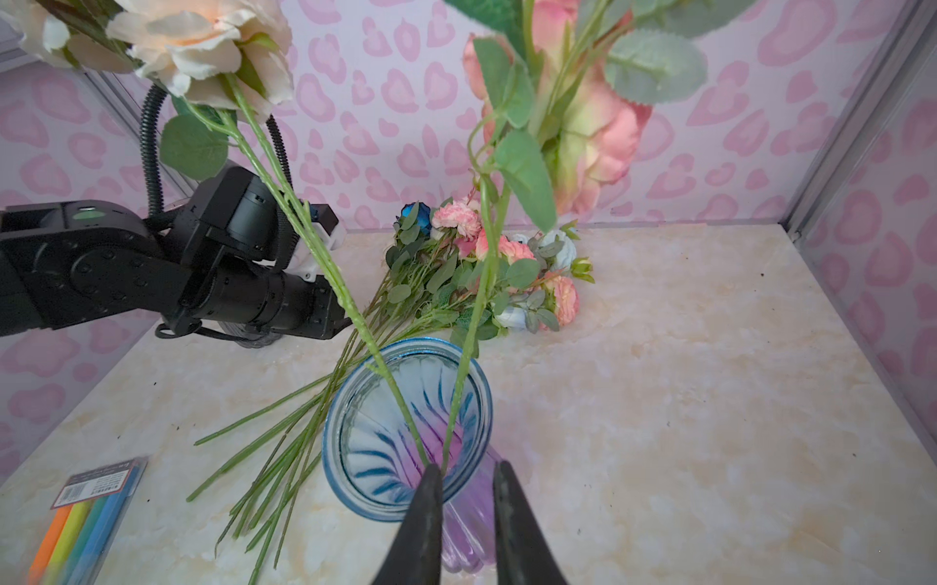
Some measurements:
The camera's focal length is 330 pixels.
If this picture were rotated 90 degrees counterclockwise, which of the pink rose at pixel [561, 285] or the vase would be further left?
the pink rose
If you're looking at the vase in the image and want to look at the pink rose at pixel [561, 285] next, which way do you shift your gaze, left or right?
right
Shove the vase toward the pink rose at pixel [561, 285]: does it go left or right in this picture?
right
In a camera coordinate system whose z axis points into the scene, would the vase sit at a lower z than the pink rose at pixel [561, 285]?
yes
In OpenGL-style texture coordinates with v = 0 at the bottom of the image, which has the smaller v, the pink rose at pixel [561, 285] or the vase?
the vase
